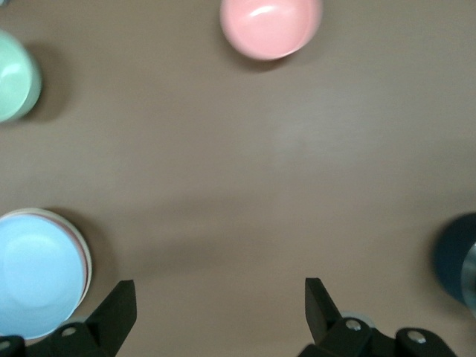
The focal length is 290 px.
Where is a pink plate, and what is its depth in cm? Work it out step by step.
Position in the image: (266, 30)
Endpoints: (223, 30), (315, 30)
Apparent span = 315 − 223 = 92 px
Real span ≈ 13.9 cm
Distance = focal length × real span / apparent span = 290 × 13.9 / 92 = 43.8 cm
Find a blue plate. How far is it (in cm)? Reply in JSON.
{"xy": [42, 273], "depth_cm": 47.0}
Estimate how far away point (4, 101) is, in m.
0.46
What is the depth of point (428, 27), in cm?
46.0
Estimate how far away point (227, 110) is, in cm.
47.9
